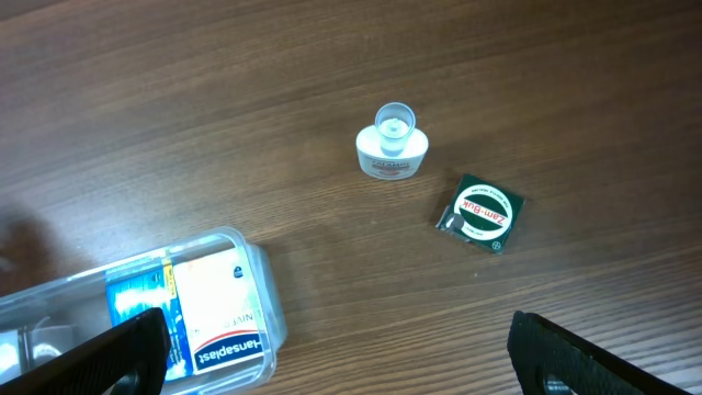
For the fingertips to be even with the dark green round tin seen at (480, 211), the arm must advance 0.25 m.
Relative to the jaws, the side-to-side position of the white cap seen at (391, 143) is 0.03 m to the right.
Looking down the gripper's axis, the fingertips are behind the white cap seen at (391, 143) by 0.21 m.
The left-right offset of the dark green round tin seen at (480, 211) with respect to the end effector is 0.13 m to the right.
